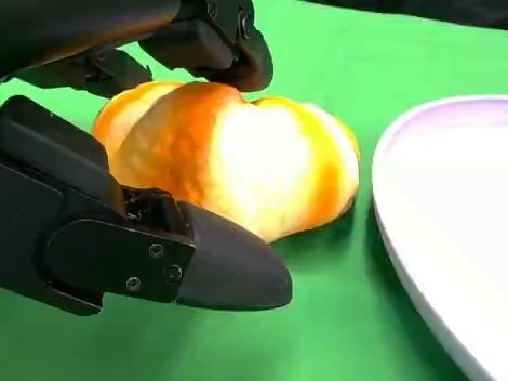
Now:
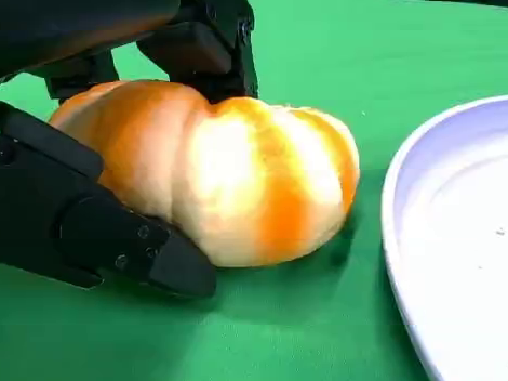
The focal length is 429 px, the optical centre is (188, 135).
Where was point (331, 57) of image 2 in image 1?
[305, 61]
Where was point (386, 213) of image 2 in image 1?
[380, 187]
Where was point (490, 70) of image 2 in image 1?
[437, 75]
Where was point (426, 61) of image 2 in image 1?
[385, 65]
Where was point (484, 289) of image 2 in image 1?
[452, 245]
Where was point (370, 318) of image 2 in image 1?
[368, 272]
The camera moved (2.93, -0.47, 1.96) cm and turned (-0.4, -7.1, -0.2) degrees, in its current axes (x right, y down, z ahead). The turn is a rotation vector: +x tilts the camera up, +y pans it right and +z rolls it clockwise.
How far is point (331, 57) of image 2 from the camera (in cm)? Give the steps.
In image 1: (305, 61)
Lens distortion: small
Without the rotation = (305, 61) rotated by (0.4, 7.1, 0.2) degrees = (365, 55)
Parallax in x = 365 - 331 = 34 px
Pixels from centre = 365 - 188 = 177 px
Depth = (focal length * move right - pixels from centre * move ahead) / parallax = (429 * 2.93 - 177 * 1.96) / 34 = (1256.97 - 346.92) / 34 = 910.05 / 34 = 26.8 cm
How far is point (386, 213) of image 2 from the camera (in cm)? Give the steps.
In image 1: (380, 187)
Lens distortion: small
Without the rotation = (380, 187) rotated by (0.4, 7.1, 0.2) degrees = (448, 188)
Parallax in x = 448 - 386 = 62 px
Pixels from centre = 448 - 188 = 260 px
Depth = (focal length * move right - pixels from centre * move ahead) / parallax = (429 * 2.93 - 260 * 1.96) / 62 = (1256.97 - 509.6) / 62 = 747.37 / 62 = 12.1 cm
